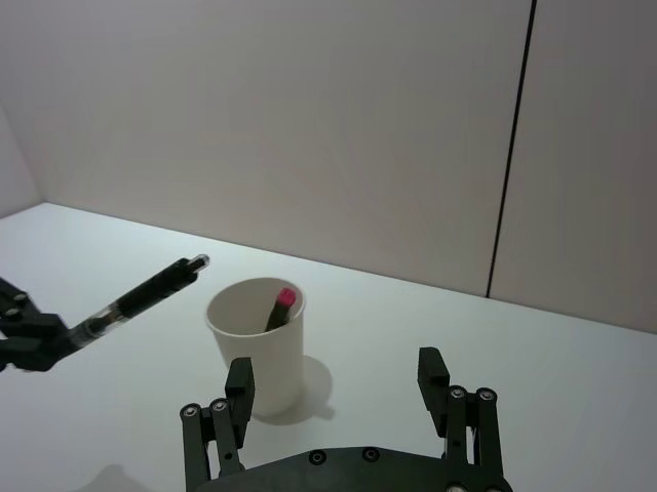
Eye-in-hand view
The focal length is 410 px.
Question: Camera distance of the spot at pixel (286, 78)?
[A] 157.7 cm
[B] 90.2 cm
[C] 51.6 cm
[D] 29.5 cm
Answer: C

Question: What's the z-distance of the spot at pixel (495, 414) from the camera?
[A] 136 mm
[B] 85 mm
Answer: A

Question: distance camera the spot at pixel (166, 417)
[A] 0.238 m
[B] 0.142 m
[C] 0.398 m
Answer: C

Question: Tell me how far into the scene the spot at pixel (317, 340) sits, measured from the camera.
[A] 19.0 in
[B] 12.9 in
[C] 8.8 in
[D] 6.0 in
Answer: A

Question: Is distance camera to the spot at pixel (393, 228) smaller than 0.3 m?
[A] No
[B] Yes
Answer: A

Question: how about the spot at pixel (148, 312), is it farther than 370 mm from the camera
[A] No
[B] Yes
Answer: B

